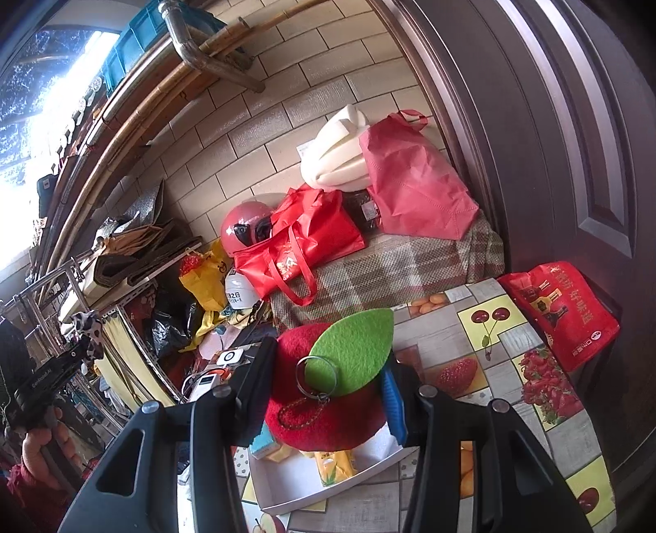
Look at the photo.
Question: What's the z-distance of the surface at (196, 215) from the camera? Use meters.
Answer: ~1.116 m.

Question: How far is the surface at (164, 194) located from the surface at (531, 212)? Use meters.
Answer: ~1.561 m.

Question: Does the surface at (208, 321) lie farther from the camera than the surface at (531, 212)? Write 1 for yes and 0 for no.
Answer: 1

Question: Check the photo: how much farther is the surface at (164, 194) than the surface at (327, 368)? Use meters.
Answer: ~0.993 m.

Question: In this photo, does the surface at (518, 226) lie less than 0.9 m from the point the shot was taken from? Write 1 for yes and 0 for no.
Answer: 1

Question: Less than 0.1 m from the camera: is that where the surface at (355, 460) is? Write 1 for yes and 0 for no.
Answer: 0

